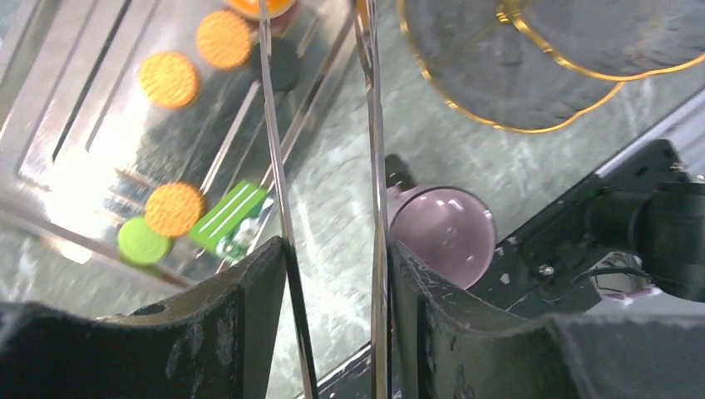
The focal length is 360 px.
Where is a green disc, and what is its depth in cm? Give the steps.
Location: (142, 241)
Edges: (121, 227), (161, 259)
Apparent size = √((161 - 121)² + (259 - 227)²) = 51 px
Real size ≈ 4.6 cm
Distance = focal length · real size / apparent size = 360 · 4.6 / 51 = 32.5 cm
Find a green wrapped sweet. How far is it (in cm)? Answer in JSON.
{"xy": [232, 218], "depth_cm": 30.9}
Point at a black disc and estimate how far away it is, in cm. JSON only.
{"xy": [283, 70], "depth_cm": 32.2}
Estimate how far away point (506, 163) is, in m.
0.369
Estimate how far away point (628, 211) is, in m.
0.322
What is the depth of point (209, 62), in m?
0.326
